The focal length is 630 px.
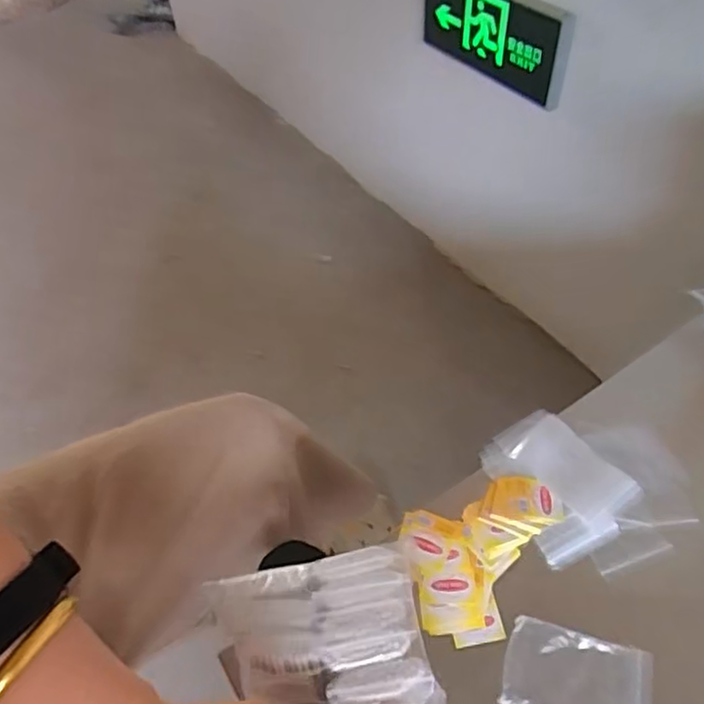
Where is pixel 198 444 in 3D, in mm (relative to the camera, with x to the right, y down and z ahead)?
(-128, 76, 538)

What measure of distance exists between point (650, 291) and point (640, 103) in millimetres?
312

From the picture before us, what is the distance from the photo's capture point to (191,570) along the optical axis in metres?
0.527

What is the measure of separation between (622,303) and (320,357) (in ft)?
1.966

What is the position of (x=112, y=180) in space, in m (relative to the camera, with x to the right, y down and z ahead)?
(-0.761, -0.546, 1.977)

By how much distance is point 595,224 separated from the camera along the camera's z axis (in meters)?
1.147

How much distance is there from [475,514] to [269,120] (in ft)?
5.238

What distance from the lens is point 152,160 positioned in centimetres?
204.6

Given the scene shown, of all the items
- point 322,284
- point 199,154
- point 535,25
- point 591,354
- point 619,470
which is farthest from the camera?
point 199,154

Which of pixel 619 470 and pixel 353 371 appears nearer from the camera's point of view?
pixel 619 470

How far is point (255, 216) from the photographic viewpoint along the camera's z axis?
1766 millimetres

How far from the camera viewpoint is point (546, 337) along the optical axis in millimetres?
1227

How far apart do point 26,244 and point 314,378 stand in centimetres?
108.3

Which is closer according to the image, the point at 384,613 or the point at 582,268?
the point at 384,613

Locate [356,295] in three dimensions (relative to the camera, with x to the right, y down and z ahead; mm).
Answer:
(10, -127, 1384)

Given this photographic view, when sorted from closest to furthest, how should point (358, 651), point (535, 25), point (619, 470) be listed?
point (358, 651)
point (619, 470)
point (535, 25)

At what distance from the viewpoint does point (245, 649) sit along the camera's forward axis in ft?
1.429

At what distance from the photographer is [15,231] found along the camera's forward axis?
1.839 m

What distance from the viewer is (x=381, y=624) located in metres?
0.434

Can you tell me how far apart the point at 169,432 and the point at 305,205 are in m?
1.256

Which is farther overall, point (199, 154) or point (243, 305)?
point (199, 154)

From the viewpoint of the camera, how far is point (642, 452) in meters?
0.563

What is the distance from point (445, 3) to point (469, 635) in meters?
0.980
